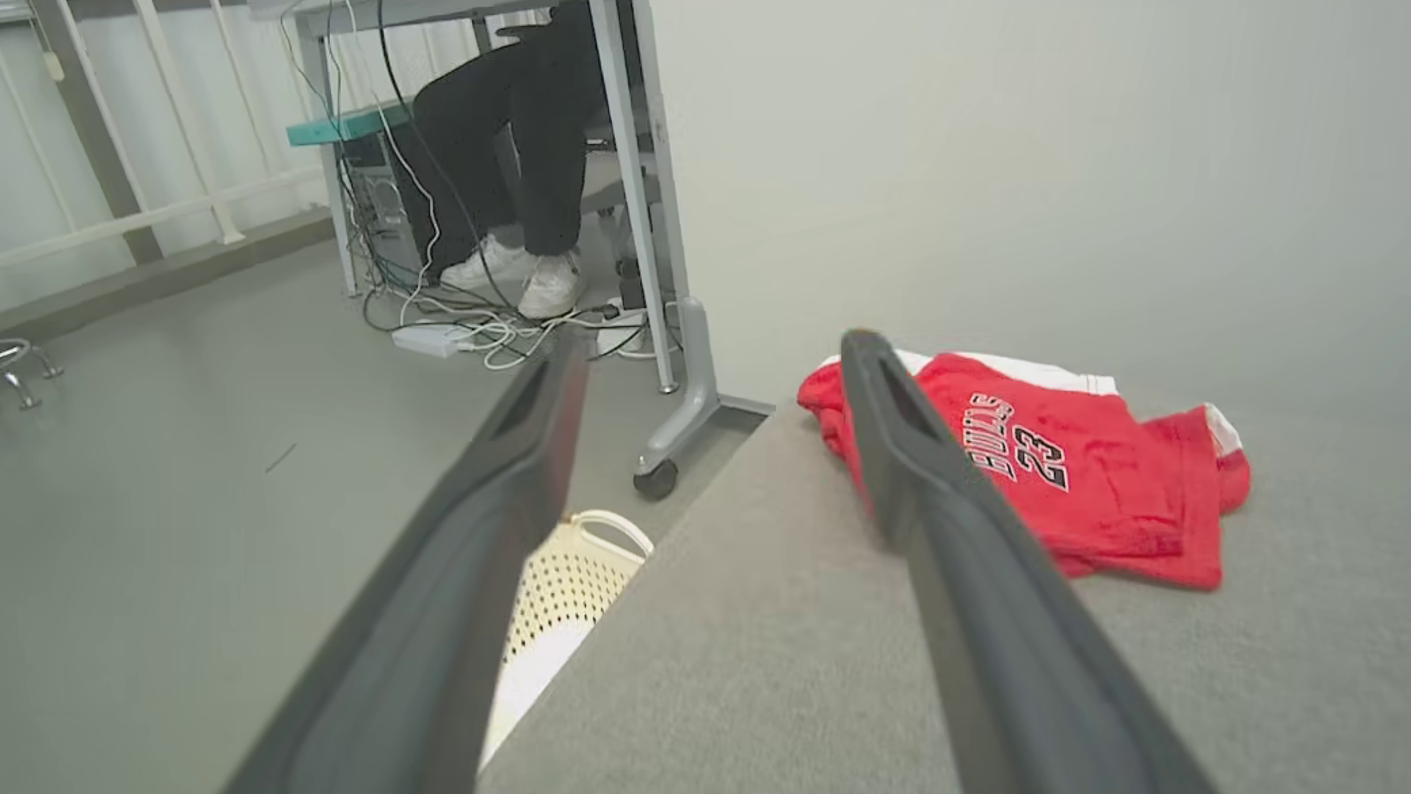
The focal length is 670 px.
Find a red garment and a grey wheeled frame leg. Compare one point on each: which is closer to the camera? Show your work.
Red garment: at (1121, 486), depth ≈ 35.8 cm
Grey wheeled frame leg: at (657, 468), depth ≈ 102.1 cm
Comparison: 35.8 < 102.1
Answer: red garment
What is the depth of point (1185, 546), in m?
0.32
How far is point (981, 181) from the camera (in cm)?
74.2
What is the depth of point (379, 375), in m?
1.61
